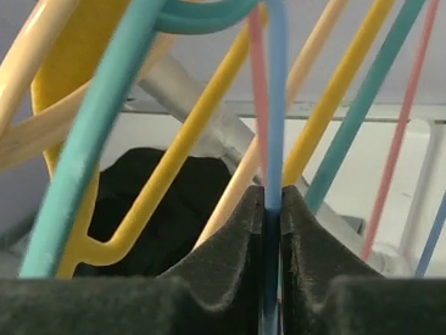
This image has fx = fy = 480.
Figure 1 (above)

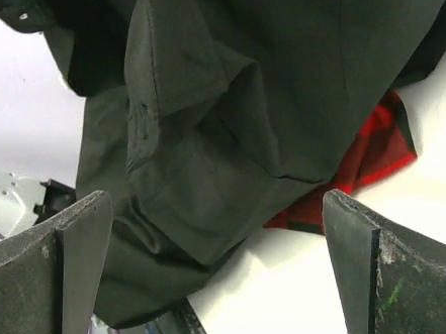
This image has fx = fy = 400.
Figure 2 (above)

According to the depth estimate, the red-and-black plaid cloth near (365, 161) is 28.9 cm from the camera.
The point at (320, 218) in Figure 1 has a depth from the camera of 34.9 cm.
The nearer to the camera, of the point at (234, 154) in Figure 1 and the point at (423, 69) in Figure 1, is the point at (234, 154) in Figure 1.
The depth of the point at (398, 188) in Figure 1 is 53.3 cm.
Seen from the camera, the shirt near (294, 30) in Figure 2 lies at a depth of 22.9 cm.
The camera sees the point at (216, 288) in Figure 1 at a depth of 7.5 cm.
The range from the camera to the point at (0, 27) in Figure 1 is 81.0 cm.
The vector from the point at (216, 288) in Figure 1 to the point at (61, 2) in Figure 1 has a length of 8.2 cm.
